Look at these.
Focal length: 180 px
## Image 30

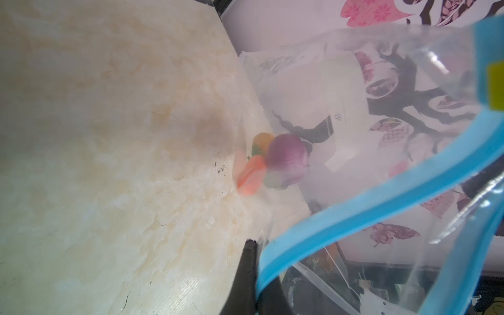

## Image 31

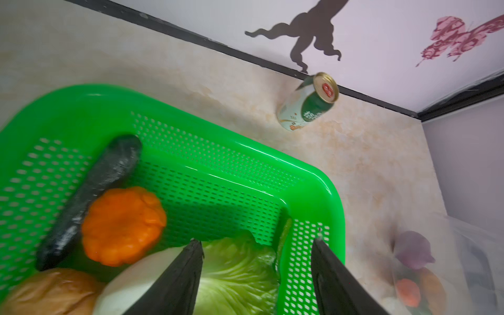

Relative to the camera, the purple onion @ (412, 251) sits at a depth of 38 cm.
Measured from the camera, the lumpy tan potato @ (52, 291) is 16 cm away.
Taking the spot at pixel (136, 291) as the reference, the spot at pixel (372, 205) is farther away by 27 cm.
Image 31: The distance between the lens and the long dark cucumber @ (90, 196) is 20 cm.
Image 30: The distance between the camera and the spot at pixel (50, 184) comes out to 20 cm.
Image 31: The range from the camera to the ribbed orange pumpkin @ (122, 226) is 18 cm.
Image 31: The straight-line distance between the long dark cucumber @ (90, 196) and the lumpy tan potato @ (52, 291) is 8 cm.
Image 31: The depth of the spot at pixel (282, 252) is 31 cm.
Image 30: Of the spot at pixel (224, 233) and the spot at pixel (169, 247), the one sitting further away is the spot at pixel (224, 233).
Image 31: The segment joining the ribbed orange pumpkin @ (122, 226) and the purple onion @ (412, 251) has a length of 54 cm.
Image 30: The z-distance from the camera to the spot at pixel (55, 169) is 21 cm.
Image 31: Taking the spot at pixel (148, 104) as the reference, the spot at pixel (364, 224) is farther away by 21 cm.
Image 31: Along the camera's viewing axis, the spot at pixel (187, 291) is 8 cm out.
